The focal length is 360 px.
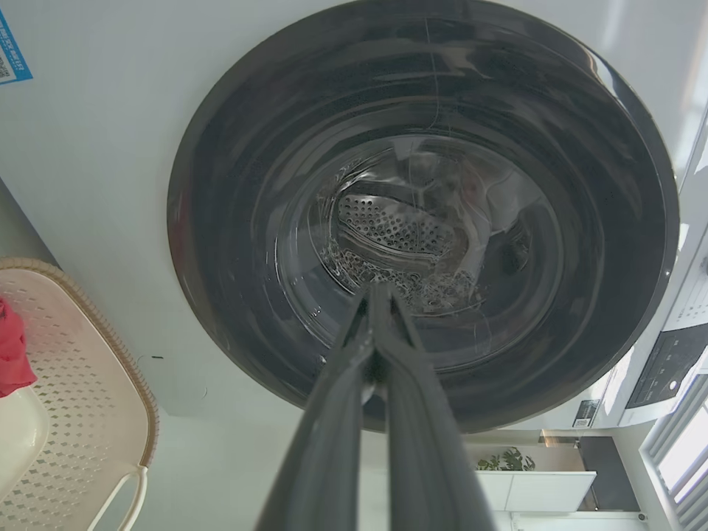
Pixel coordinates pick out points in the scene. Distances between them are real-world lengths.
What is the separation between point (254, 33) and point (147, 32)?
0.081 metres

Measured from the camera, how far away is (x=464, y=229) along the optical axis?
1.145ft

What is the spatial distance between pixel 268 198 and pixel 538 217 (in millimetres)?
237

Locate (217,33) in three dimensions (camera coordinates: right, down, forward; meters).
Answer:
(-0.099, -0.170, 0.270)

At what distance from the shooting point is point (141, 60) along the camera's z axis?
11.20 inches

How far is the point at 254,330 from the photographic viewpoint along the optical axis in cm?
39.6

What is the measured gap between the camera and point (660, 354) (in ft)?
1.347

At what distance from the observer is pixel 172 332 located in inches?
17.60

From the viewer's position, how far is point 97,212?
36.4cm

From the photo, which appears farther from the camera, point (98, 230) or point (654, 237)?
point (98, 230)

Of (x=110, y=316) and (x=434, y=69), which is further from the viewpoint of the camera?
(x=110, y=316)

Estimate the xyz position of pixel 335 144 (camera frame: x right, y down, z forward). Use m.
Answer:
(-0.015, -0.098, 0.297)

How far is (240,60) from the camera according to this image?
27.3cm

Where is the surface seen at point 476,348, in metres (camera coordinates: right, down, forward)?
(0.142, 0.096, 0.409)

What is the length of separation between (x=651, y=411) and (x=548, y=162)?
1.496 ft

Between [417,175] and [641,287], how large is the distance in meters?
0.216

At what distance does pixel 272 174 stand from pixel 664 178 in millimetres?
303

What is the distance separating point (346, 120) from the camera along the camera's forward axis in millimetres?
281

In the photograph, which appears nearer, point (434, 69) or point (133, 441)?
point (434, 69)

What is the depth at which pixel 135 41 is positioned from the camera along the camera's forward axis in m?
0.278

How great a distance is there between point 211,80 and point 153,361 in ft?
1.224
